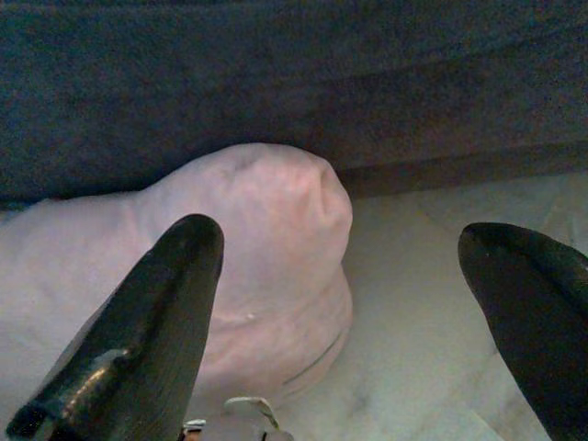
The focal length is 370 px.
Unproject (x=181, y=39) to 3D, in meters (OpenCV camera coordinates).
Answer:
(-0.047, -0.074, 0.156)

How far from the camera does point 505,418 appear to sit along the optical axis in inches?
16.27

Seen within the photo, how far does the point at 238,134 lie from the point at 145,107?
4.9cm

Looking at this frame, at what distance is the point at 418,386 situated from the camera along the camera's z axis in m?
0.433

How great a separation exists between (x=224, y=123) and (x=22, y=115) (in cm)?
9.5

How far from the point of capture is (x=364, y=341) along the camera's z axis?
45.3 cm

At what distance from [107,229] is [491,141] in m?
0.251

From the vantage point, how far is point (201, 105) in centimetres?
18.5

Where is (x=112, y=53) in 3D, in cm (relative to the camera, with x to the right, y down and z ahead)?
(-7.6, -6.9, 15.7)

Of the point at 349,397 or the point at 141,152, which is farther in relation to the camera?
the point at 349,397

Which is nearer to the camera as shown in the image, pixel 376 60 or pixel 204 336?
pixel 204 336

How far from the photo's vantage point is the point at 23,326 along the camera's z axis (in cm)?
21.0

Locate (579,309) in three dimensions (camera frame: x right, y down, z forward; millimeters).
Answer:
(48, 16, 62)

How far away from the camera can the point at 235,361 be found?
241 mm

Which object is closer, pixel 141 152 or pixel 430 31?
pixel 430 31

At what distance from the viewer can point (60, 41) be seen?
0.495 feet

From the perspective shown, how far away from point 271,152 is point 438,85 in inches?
3.76

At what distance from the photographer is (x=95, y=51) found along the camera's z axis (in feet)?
0.511

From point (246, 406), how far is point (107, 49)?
0.807 ft

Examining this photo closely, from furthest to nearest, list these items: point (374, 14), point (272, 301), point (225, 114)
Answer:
point (272, 301)
point (225, 114)
point (374, 14)

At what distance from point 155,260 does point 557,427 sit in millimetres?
82

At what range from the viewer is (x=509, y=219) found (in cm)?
49.6

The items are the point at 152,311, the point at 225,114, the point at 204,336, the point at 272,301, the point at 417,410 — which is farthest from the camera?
the point at 417,410
